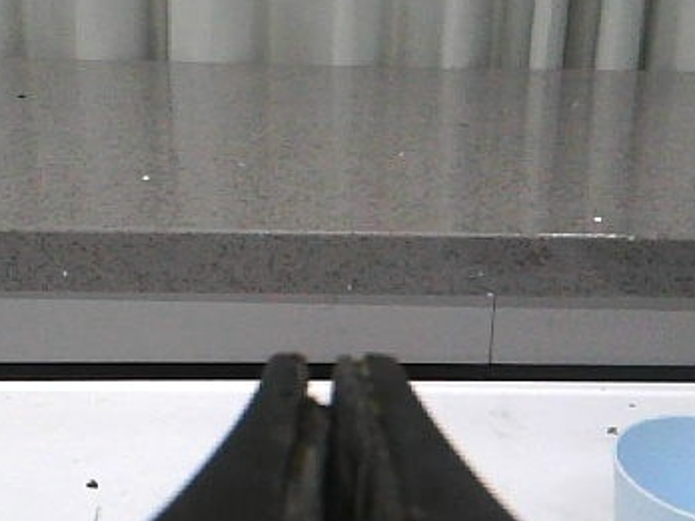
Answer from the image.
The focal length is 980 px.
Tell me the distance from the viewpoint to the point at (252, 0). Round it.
around 1.16 m

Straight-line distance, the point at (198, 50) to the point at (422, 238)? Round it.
around 0.67 m

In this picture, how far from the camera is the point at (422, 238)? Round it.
around 0.58 m

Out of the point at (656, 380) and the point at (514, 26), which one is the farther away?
the point at (514, 26)

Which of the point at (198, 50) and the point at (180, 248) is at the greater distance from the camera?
the point at (198, 50)

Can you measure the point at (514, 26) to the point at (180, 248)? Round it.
around 0.75 m

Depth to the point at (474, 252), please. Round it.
around 0.58 m

